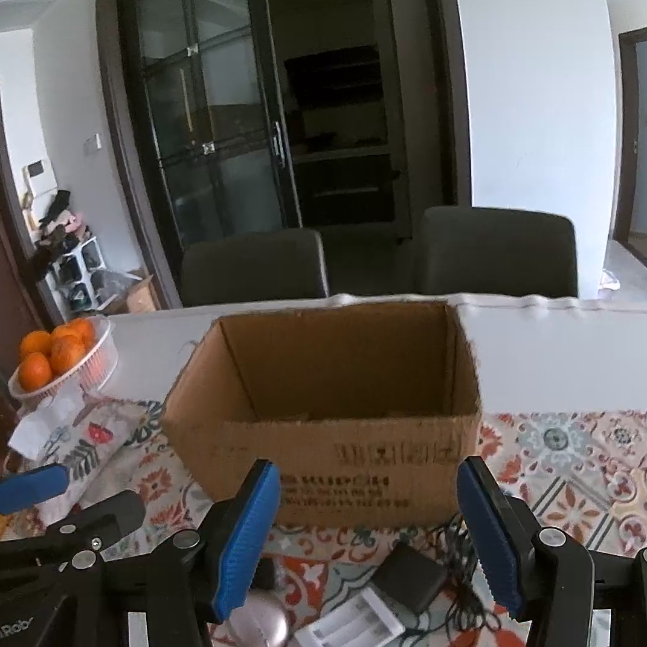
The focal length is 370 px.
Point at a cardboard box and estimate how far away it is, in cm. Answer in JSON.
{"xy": [359, 399], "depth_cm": 40.7}
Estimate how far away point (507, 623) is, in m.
0.232
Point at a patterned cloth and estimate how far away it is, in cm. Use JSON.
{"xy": [597, 481], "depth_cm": 32.1}
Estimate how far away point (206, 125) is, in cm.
127.2
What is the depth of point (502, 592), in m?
0.066
